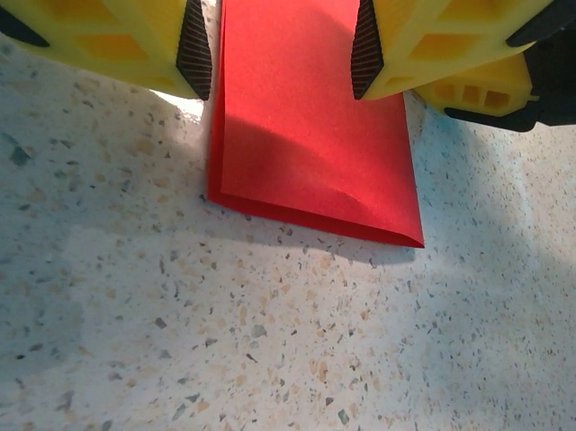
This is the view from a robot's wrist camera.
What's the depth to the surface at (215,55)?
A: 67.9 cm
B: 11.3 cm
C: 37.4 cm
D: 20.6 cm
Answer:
B
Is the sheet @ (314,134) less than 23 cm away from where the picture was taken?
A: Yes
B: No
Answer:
A
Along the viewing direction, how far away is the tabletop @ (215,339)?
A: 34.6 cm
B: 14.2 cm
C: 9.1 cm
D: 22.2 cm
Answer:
C
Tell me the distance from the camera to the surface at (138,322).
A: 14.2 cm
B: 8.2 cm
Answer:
B
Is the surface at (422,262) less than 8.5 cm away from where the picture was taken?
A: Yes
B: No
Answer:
B
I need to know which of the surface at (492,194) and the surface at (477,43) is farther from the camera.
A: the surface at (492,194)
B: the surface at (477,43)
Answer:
A
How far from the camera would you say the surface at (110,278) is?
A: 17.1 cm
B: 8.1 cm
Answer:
B
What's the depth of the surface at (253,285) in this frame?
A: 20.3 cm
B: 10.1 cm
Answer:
B
